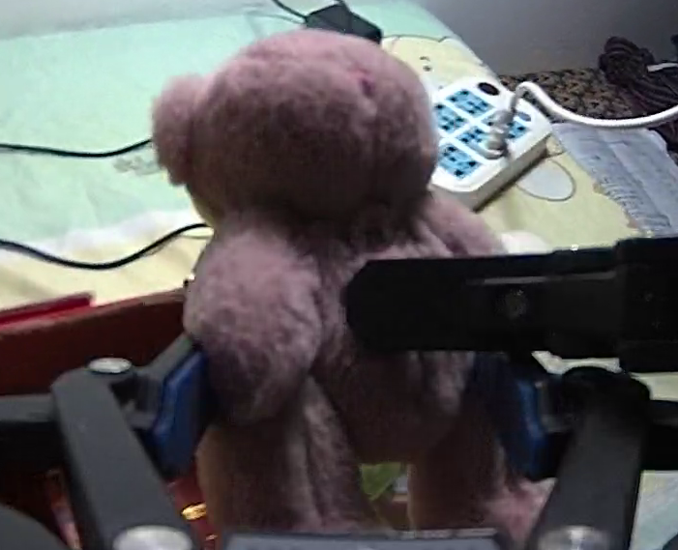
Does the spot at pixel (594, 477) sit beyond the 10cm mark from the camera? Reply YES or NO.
NO.
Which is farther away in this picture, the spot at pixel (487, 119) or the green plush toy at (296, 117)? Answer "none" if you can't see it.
none
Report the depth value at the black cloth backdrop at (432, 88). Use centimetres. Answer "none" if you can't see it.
none
